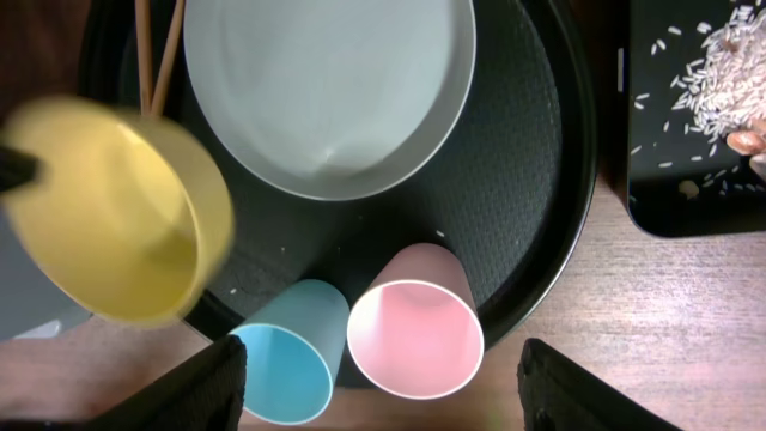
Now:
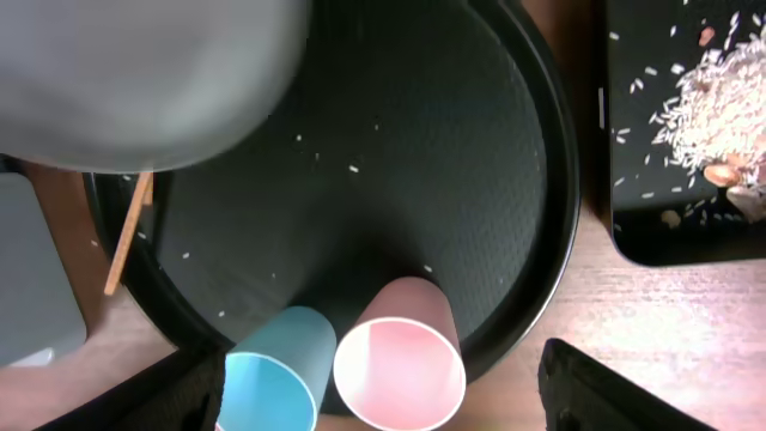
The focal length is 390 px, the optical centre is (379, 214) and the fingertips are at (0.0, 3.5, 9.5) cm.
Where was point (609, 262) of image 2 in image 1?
[623, 235]
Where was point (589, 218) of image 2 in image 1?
[603, 190]
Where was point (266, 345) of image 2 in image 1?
[279, 318]
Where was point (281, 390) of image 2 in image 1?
[296, 360]
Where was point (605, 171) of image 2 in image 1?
[622, 141]
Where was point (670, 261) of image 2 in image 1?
[687, 233]
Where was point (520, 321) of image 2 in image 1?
[529, 294]
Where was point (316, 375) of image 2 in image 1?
[331, 346]
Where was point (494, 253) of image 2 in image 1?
[509, 213]
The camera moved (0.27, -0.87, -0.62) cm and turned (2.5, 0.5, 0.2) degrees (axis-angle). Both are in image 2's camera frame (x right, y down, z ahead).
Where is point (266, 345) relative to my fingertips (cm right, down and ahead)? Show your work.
Same point in image 1: (279, 318)
Lens distortion: small
With the camera's turn undone = (279, 318) rotated by (-2.5, -0.5, -0.2) degrees = (274, 337)
Parallax in x = 274 - 266 = 8 px, too small to triangulate
Depth ~ 24.7 cm
Right of the camera = (x - centre x) * depth / focal length = (266 - 379) * 24.7 / 390 = -7.2 cm
Down from the camera = (y - centre y) * depth / focal length = (345 - 214) * 24.7 / 390 = 8.3 cm
Offset = (right, down, depth) - fingertips = (-7.2, 8.3, 24.7) - (0.0, 3.5, 9.5) = (-7.2, 4.8, 15.2) cm
Would the fingertips close on that exact spot? no
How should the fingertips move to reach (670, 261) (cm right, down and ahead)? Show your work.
Same point in image 1: (687, 233)
Lens distortion: small
With the camera's turn undone = (687, 233) rotated by (-2.5, -0.5, -0.2) degrees = (683, 249)
Parallax in x = 683 - 670 = 13 px
Pixels from centre = 683 - 379 = 304 px
Depth = (focal length * move right - pixels from centre * move ahead) / parallax = (390 * 0.27 - 304 * (-0.62)) / 13 = (105.3 - (-188.48)) / 13 = 293.78 / 13 = 22.6 cm
Right of the camera ~ 17.1 cm
Down from the camera ~ 2.7 cm
Offset = (right, down, depth) - fingertips = (17.1, 2.7, 22.6) - (0.0, 3.5, 9.5) = (17.1, -0.8, 13.1) cm
Would the fingertips close on that exact spot? no
